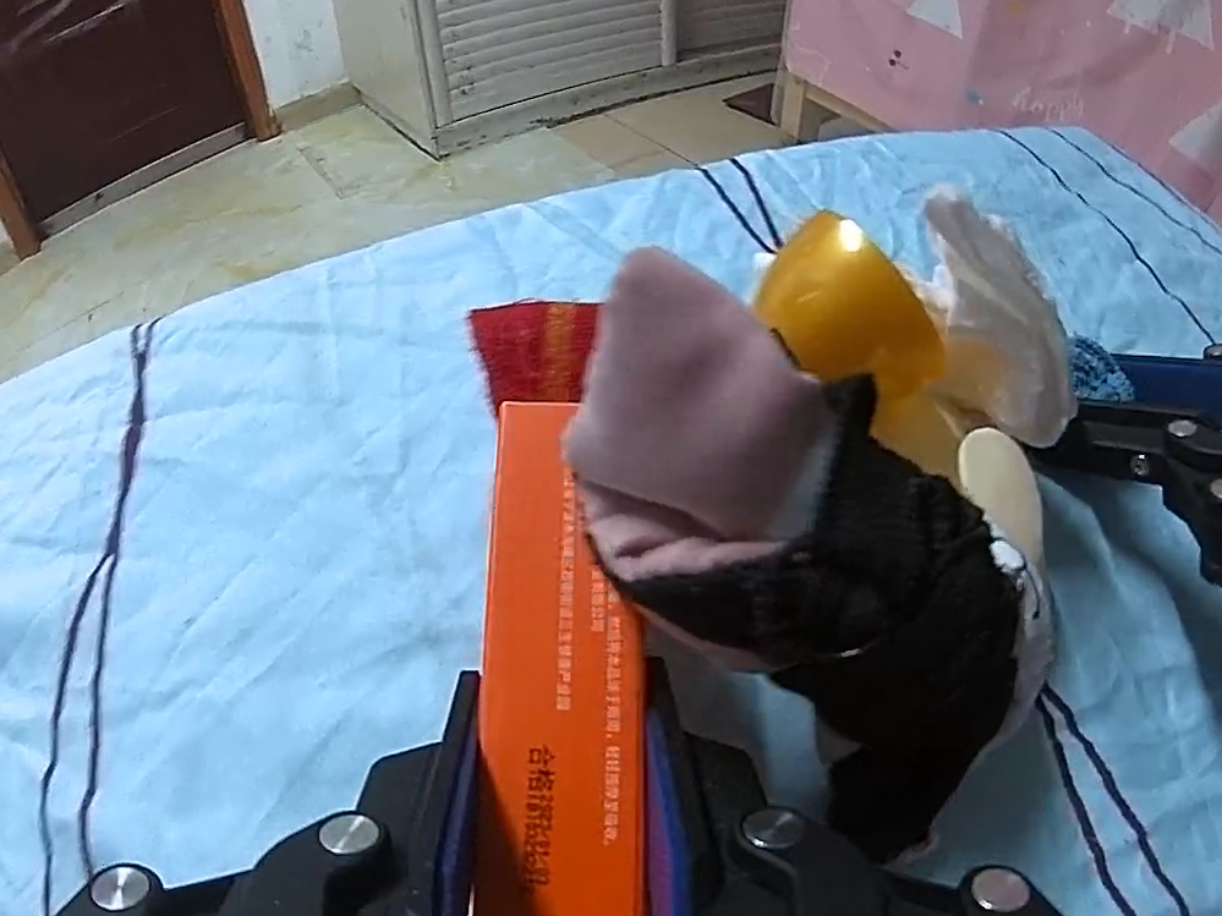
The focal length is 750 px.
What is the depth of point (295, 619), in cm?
15.5
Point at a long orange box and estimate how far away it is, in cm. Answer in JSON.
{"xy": [557, 867], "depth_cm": 9.4}
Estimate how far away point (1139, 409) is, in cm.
13.7
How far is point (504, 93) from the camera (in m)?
1.74
